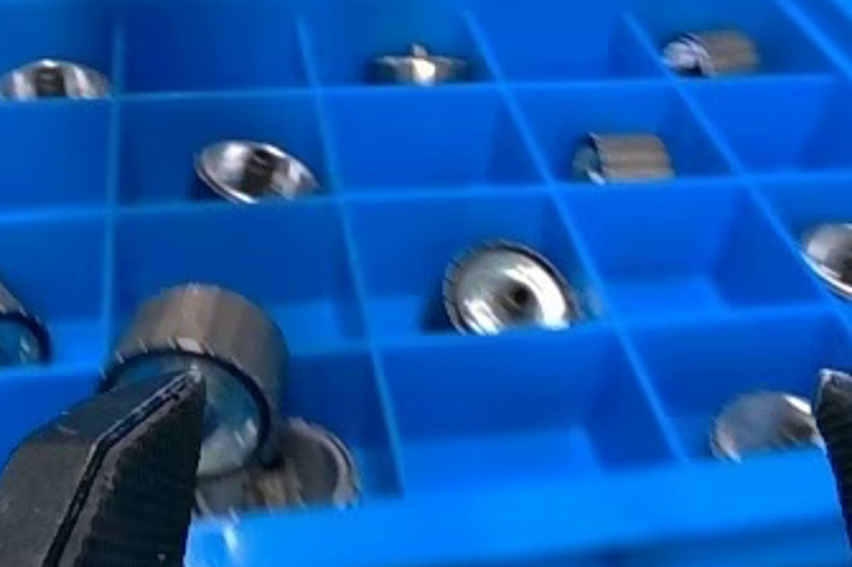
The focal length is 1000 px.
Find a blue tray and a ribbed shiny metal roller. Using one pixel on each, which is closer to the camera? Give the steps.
Blue tray: at (548, 525), depth ≈ 16.3 cm
Ribbed shiny metal roller: at (181, 326), depth ≈ 18.3 cm
Comparison: 16.3 < 18.3
Answer: blue tray
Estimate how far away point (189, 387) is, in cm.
9.7
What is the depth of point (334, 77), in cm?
33.0
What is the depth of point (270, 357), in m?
0.191
